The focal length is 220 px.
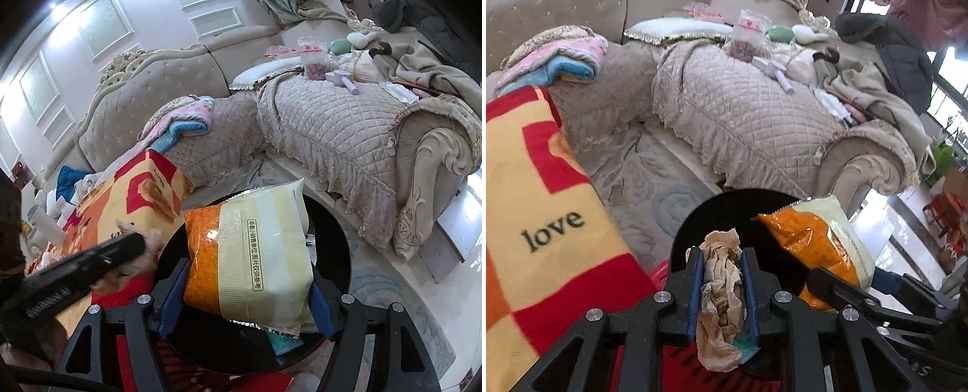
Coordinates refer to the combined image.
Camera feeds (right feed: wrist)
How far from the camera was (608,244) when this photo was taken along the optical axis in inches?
5.96

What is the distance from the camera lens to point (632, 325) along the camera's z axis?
58 mm

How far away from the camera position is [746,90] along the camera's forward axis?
70.0cm

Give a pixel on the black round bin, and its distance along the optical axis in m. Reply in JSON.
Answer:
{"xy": [695, 219], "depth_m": 0.208}

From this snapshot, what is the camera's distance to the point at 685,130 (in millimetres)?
951

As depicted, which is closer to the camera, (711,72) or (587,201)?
(587,201)

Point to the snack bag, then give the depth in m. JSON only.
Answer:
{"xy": [811, 240], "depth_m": 0.148}

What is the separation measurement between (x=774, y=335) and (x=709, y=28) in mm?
1484

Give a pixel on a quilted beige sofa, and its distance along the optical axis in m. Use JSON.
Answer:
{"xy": [742, 109], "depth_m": 0.696}

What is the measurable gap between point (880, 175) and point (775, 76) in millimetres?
545

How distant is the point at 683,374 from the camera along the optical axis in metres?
0.102

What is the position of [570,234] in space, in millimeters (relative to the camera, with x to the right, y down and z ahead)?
(-121, 29, 142)

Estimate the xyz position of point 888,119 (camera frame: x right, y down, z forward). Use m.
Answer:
(0.570, -0.271, 0.606)

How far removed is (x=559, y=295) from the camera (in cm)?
10.8

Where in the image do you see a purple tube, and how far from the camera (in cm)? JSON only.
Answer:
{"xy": [782, 80], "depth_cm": 72.7}

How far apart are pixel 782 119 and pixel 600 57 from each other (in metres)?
0.748

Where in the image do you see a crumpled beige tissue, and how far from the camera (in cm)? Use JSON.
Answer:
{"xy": [722, 291], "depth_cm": 9.5}

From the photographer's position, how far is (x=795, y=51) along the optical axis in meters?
0.887

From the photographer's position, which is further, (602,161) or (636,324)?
(602,161)

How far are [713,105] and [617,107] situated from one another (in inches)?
18.47

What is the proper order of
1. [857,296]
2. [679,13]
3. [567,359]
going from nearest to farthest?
1. [567,359]
2. [857,296]
3. [679,13]

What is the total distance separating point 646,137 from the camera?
3.381ft
